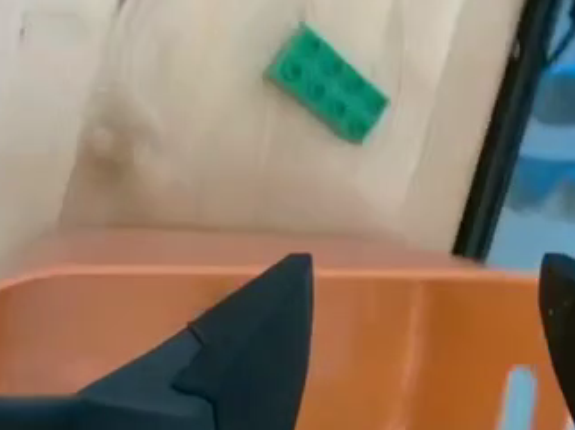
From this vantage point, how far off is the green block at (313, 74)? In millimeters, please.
About 352 mm from the camera.
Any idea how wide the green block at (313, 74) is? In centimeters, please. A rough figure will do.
About 4 cm, judging by the image.
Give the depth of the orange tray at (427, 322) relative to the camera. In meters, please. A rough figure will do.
That's 0.39 m.
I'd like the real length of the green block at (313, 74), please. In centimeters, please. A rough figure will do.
I'd guess 7 cm.
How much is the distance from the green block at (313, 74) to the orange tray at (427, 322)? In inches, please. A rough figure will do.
About 7 in, straight-line.
